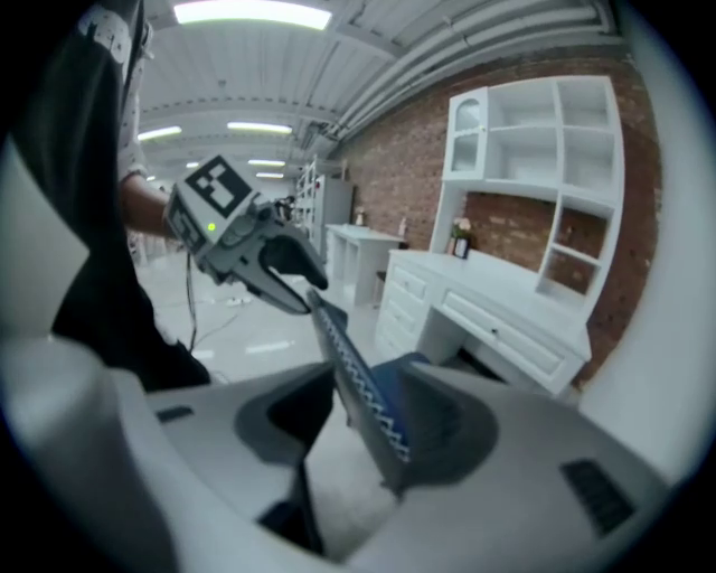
Prompt: Judging by depth only, is point x=254, y=261 nearer to the viewer than point x=359, y=177?
Response: yes

Prompt: Judging by depth only, is point x=270, y=149 nearer to the viewer than point x=357, y=313?
Response: no

Prompt: Judging by depth only, is point x=473, y=218 nearer to the viewer than point x=339, y=264?
Response: yes

Prompt: Range to point x=292, y=184? Report lengths in metres. Digits only.
Response: 5.29

